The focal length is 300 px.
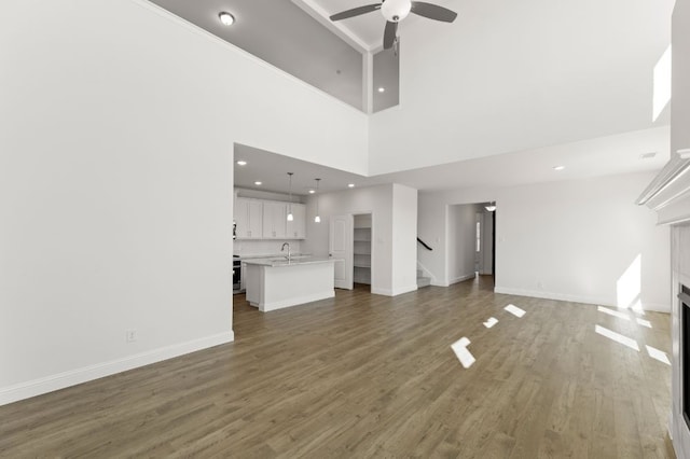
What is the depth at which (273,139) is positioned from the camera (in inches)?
179

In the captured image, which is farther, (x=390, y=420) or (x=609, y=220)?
(x=609, y=220)

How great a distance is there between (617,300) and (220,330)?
23.8 feet

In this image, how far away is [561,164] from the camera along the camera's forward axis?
5.22m

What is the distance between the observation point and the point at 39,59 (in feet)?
8.94

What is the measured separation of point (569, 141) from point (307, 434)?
4.60 m

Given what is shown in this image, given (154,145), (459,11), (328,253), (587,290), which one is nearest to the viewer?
(154,145)

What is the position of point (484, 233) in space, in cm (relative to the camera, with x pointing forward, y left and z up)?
(1152, -528, -14)

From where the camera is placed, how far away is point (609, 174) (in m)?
5.98

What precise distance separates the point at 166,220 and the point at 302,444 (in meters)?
2.74

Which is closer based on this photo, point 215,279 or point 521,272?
point 215,279

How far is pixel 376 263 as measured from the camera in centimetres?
746

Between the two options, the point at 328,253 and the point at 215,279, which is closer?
the point at 215,279

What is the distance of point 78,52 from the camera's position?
2.93 meters

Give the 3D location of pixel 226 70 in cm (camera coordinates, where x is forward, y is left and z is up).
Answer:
(402, 156, 210)

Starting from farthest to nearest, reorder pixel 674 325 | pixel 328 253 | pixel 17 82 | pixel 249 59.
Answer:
pixel 328 253 → pixel 249 59 → pixel 17 82 → pixel 674 325

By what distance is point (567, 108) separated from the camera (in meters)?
4.07

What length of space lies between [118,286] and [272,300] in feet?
9.56

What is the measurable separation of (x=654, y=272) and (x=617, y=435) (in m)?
5.27

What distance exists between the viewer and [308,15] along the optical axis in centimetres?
599

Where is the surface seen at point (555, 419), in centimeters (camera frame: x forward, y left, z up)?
(230, -159, -143)

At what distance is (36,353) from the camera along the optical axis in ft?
8.78

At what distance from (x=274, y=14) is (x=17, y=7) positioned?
406 centimetres
